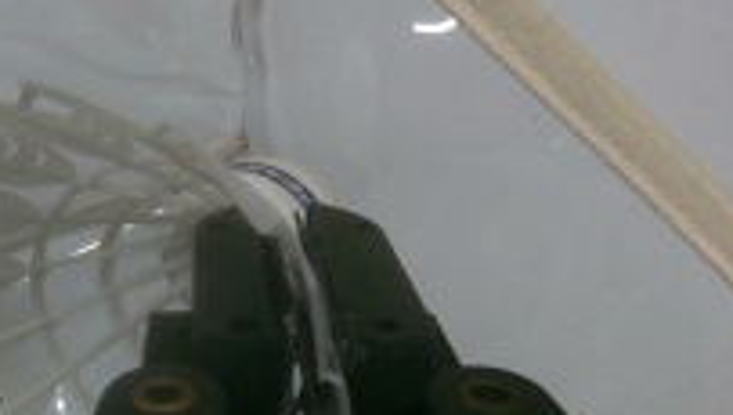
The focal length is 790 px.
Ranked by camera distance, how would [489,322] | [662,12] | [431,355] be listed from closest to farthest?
[431,355] < [489,322] < [662,12]

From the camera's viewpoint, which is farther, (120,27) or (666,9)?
(666,9)

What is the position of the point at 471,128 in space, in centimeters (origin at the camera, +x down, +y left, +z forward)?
(-3.6, -4.5, 37.2)

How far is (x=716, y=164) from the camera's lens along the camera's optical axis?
0.404 meters

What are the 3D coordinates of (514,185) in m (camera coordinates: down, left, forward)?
(-0.009, -0.063, 0.367)

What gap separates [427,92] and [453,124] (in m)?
0.019

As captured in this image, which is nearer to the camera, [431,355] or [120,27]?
[431,355]

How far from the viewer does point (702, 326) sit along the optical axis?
1.205ft

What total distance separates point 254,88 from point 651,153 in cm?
22.0

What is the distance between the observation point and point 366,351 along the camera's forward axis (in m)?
0.081

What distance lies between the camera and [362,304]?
89 millimetres

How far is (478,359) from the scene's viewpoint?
13.00 inches

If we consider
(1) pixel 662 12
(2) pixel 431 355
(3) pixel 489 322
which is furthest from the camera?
(1) pixel 662 12

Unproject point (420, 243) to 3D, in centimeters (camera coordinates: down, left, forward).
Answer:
(1.5, -2.1, 34.3)

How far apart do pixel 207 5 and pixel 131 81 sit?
5.3cm

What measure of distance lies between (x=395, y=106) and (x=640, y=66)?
0.129 metres

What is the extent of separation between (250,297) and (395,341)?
0.73 inches

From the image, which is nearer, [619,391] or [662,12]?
[619,391]

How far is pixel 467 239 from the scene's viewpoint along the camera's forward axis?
35.0cm

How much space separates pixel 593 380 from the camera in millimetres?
342

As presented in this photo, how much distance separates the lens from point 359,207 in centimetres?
34.1

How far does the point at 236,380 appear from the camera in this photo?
0.265ft

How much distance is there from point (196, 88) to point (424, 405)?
28.5cm
